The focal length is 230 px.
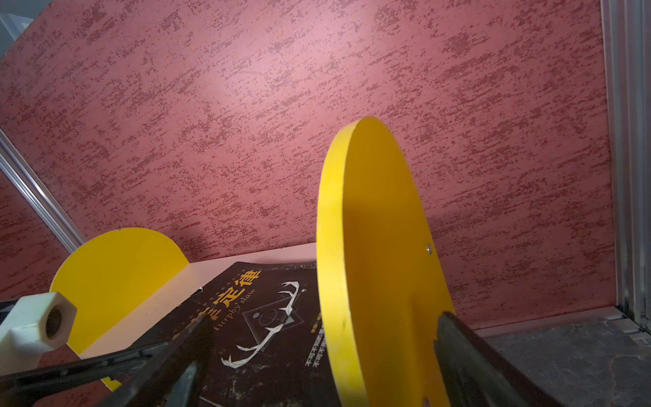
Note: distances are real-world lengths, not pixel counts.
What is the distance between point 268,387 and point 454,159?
43.3cm

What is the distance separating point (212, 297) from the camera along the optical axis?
288 millimetres

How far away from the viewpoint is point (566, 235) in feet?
1.469

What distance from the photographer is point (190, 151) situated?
0.491 meters

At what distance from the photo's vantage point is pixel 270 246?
1.797ft

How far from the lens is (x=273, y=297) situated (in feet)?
0.829

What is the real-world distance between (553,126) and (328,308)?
520 millimetres

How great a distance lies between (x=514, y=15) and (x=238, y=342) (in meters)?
0.548

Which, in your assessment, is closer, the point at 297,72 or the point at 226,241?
the point at 297,72

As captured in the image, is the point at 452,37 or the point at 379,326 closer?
the point at 379,326

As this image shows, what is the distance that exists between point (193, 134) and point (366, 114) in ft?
1.153

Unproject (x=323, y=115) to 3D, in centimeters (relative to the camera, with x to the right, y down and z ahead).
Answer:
(0.4, -14.3, 42.5)

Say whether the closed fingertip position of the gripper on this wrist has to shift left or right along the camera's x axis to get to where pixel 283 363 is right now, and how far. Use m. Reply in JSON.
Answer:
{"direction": "left", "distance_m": 0.028}

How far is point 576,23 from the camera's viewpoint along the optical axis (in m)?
0.343

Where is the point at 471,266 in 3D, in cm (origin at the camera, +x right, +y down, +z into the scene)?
(32.3, 13.9, 49.5)

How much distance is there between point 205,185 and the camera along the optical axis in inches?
20.24

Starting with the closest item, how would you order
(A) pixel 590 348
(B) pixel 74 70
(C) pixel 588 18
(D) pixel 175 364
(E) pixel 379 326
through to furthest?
(D) pixel 175 364 → (E) pixel 379 326 → (C) pixel 588 18 → (A) pixel 590 348 → (B) pixel 74 70

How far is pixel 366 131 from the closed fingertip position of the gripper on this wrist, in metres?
0.101

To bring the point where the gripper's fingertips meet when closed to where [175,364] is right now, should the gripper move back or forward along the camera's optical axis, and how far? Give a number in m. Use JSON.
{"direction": "back", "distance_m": 0.023}

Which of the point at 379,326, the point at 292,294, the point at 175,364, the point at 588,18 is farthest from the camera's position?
the point at 588,18

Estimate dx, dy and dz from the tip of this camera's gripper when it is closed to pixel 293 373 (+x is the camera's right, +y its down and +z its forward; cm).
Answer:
(-1.9, 6.6, 6.8)

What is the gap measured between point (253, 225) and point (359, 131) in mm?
454

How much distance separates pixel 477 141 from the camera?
41.1cm

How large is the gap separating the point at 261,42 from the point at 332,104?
0.512ft

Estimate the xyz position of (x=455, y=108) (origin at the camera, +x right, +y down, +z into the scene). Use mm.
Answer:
(232, -145, 397)

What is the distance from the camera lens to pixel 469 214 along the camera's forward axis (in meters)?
0.457
